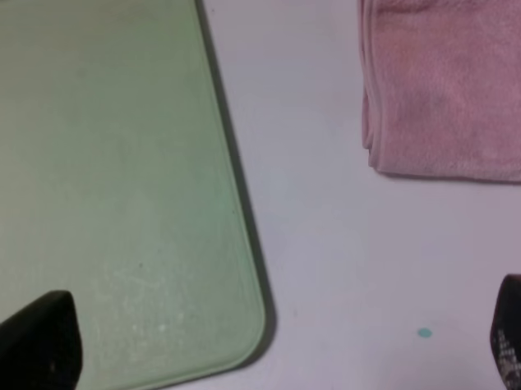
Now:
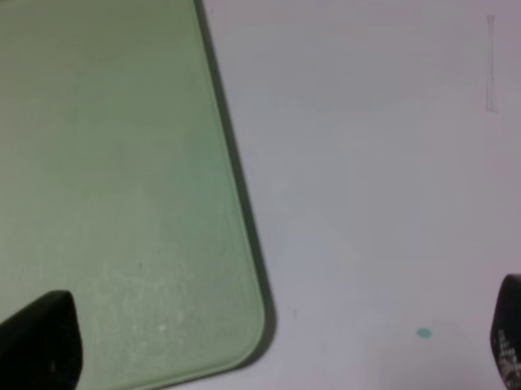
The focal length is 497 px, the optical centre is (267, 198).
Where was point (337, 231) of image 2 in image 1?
[367, 230]
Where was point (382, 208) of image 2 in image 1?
[413, 207]
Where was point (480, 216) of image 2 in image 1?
[514, 215]
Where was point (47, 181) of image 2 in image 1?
[73, 178]
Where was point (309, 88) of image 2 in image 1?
[337, 85]
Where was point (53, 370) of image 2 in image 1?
on the gripper
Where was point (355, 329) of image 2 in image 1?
[387, 329]
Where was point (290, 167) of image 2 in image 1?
[318, 164]
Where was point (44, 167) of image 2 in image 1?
[70, 164]
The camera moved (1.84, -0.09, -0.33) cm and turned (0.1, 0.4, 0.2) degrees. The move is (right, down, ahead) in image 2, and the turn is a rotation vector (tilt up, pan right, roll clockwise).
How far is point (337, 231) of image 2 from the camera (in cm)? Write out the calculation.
Match in image 1: (367, 230)
Lens distortion: small
Corrected for the turn = (367, 230) rotated by (-0.1, -0.4, -0.2) degrees = (364, 230)
Parallax in x = 364 - 337 = 27 px
Pixels from centre = 364 - 267 = 97 px
Depth = (focal length × move right - pixels from centre × move ahead) / parallax = (497 × 1.84 - 97 × (-0.33)) / 27 = (914.48 - (-32.01)) / 27 = 946.49 / 27 = 35.1 cm
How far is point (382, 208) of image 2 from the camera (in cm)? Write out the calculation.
Match in image 1: (413, 207)
Lens distortion: small
Corrected for the turn = (413, 207) rotated by (-0.1, -0.4, -0.2) degrees = (409, 207)
Parallax in x = 409 - 382 = 27 px
Pixels from centre = 409 - 267 = 142 px
Depth = (focal length × move right - pixels from centre × move ahead) / parallax = (497 × 1.84 - 142 × (-0.33)) / 27 = (914.48 - (-46.86)) / 27 = 961.34 / 27 = 35.6 cm
